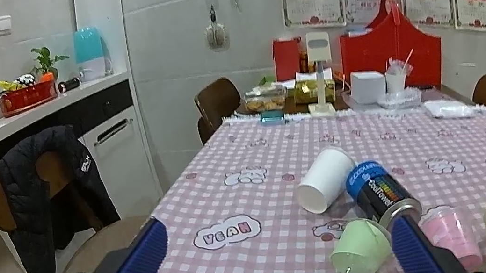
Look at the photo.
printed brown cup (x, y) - no printed brown cup visible
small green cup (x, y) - [357, 249]
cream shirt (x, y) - can't see any cream shirt
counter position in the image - [42, 107]
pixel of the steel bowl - steel bowl not visible
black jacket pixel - [42, 187]
